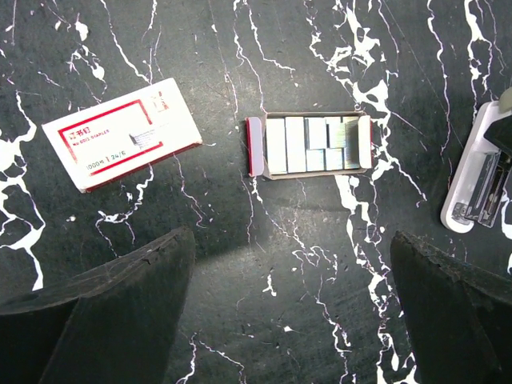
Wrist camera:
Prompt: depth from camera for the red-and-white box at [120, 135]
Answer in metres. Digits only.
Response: 0.179

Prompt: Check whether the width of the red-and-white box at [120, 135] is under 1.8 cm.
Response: no

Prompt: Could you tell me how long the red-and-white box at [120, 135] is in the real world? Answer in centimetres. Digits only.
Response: 6.8

